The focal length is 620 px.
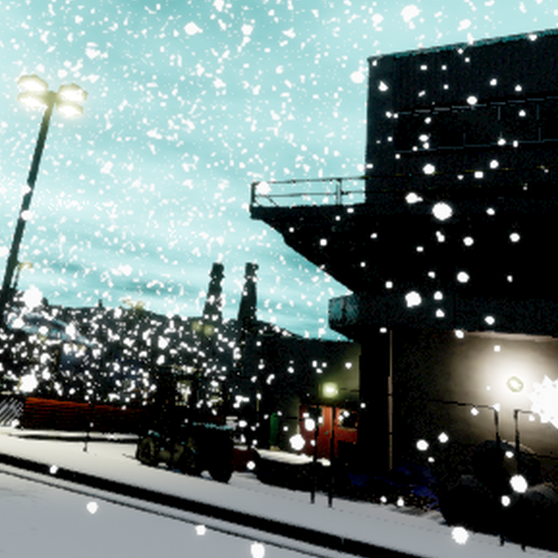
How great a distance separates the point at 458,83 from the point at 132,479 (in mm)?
17857

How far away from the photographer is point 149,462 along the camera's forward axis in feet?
52.4

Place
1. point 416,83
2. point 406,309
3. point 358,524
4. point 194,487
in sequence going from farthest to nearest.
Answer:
point 416,83
point 406,309
point 194,487
point 358,524

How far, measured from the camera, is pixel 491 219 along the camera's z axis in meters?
19.9

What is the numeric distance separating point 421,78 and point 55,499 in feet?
63.2

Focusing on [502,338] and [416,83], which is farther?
[416,83]

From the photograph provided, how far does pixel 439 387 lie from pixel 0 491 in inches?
564

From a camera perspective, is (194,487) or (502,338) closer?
(194,487)

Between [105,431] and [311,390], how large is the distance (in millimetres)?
11484

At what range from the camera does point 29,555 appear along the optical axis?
7.10 m

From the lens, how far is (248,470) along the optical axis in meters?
17.5

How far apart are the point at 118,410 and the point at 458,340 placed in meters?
11.7

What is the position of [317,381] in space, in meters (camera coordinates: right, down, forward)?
(1.53, 4.35, 31.02)

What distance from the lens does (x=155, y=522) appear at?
10.1 meters

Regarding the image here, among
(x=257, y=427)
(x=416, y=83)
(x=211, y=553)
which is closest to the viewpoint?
(x=211, y=553)

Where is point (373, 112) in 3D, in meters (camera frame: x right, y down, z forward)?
(3.54, -6.45, 23.57)

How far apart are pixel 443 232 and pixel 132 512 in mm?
14639

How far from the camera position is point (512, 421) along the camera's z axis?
2037 cm

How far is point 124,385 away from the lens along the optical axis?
252 ft

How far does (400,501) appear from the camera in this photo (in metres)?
15.0

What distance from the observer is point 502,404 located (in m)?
20.5

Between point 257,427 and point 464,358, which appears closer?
point 464,358

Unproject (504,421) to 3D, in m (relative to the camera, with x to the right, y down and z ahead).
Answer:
(6.28, 3.76, 20.44)
